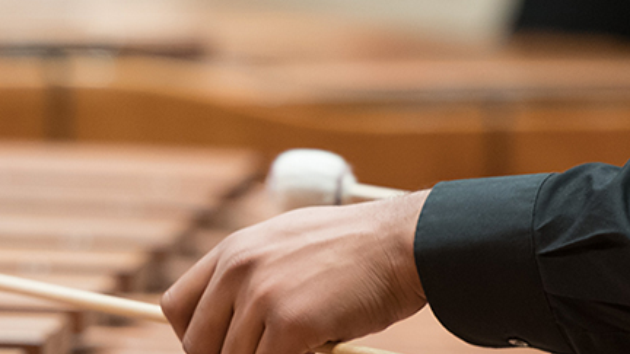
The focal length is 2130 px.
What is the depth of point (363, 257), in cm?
106.0
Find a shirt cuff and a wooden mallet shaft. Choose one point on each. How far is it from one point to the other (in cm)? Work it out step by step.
Shirt cuff: at (486, 264), depth: about 105.2 cm
Wooden mallet shaft: at (156, 316), depth: about 112.7 cm
Offset in the image plane: about 16.8 cm
Depth offset = 112.7 - 105.2 = 7.5 cm
Distance = sqrt(offset in the image plane^2 + depth offset^2) = sqrt(16.8^2 + 7.5^2) = 18.4 cm
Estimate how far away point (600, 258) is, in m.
1.03
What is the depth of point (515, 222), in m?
1.05
